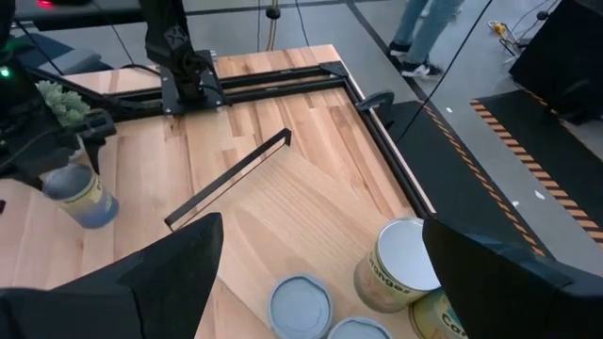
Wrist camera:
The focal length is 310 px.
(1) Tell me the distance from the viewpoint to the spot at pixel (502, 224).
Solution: Looking through the camera, the spot at pixel (502, 224) is about 154.5 cm away.
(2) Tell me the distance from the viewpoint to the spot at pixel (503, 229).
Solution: Looking through the camera, the spot at pixel (503, 229) is about 152.7 cm away.
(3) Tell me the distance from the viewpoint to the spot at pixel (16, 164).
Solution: Looking through the camera, the spot at pixel (16, 164) is about 37.2 cm away.
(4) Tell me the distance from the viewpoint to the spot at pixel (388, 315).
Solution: Looking through the camera, the spot at pixel (388, 315) is about 33.0 cm away.
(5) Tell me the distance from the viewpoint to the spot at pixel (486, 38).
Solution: Looking through the camera, the spot at pixel (486, 38) is about 259.6 cm away.
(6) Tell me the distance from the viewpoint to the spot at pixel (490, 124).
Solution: Looking through the camera, the spot at pixel (490, 124) is about 196.8 cm away.
